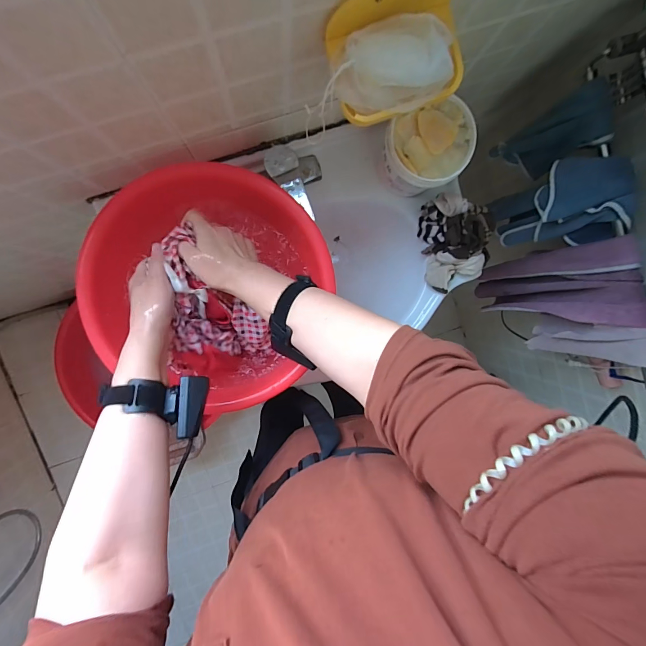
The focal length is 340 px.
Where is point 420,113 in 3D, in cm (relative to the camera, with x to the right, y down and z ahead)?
(13.9, -29.9, 48.5)

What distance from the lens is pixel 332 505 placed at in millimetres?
294

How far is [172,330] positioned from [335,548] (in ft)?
1.008

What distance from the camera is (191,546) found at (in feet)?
4.200

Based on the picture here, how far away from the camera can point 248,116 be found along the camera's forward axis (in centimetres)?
45.5

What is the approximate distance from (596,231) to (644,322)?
0.169 metres

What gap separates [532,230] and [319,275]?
0.478 metres

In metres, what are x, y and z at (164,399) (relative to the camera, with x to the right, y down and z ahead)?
(-0.176, 0.085, 0.378)

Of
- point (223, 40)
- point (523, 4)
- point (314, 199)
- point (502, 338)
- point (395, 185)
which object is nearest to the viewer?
point (223, 40)

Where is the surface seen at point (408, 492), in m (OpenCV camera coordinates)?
(0.066, 0.131, 0.262)

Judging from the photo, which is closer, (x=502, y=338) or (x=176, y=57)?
(x=176, y=57)

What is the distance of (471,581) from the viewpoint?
0.574ft

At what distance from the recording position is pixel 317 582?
235 millimetres

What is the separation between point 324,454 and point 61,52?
0.457 metres

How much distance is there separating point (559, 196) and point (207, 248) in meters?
0.587

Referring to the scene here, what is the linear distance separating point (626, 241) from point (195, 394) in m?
0.680

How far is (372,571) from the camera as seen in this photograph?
21.7cm

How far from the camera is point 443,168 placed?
501mm

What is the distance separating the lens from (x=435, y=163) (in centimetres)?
49.9

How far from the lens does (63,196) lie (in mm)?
488

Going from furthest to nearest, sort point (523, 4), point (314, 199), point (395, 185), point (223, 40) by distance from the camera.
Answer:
point (314, 199)
point (395, 185)
point (523, 4)
point (223, 40)

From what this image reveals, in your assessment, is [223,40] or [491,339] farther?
[491,339]

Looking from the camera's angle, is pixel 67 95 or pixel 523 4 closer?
pixel 67 95
